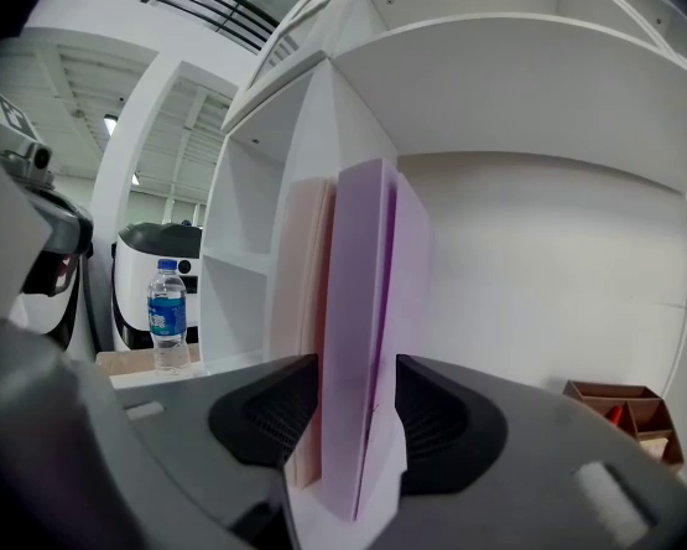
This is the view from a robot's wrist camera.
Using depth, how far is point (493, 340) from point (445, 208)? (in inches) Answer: 10.6 in or so.
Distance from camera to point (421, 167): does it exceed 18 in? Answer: No
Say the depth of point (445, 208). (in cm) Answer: 32.6 cm.
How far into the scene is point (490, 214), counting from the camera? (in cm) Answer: Roughly 27.3 cm.
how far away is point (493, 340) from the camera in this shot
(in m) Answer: Approximately 0.270 m.
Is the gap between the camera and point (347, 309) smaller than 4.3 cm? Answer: No
